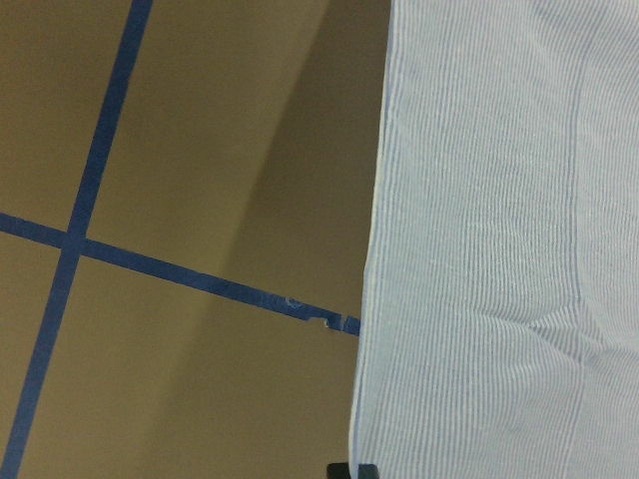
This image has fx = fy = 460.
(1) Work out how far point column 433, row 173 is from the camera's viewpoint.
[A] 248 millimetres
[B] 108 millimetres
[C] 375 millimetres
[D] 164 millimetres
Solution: A
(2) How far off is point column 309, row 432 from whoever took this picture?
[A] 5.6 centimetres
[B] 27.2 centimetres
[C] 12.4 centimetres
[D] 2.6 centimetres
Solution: B
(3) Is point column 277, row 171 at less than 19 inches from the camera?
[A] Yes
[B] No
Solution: A
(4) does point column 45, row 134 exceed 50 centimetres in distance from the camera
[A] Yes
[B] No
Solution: B
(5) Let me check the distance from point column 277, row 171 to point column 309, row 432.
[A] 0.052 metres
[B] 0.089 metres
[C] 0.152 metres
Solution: C
